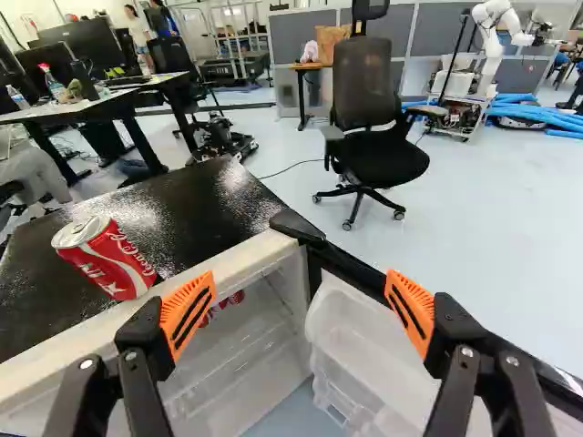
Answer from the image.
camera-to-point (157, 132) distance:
11 feet
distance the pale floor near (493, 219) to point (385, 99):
3 feet
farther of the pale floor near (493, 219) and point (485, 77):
point (485, 77)
